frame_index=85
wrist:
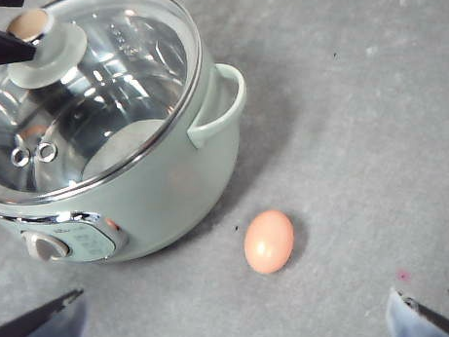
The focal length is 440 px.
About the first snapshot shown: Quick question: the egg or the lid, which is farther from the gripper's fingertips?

the lid

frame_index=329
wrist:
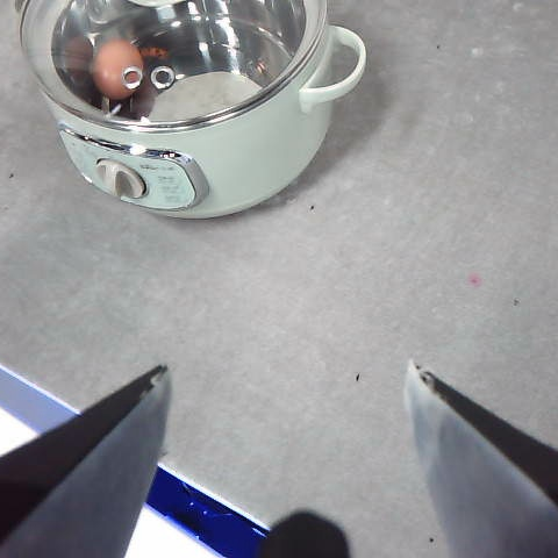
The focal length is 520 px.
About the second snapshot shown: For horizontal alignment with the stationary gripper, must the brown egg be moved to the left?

no

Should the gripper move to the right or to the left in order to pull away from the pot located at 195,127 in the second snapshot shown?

right

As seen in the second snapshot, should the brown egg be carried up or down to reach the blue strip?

down

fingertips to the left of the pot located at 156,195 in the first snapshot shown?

no

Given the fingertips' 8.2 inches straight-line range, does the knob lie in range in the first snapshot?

no

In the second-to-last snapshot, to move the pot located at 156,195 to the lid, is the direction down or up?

up

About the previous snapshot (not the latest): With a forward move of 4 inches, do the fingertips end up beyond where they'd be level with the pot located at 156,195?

no

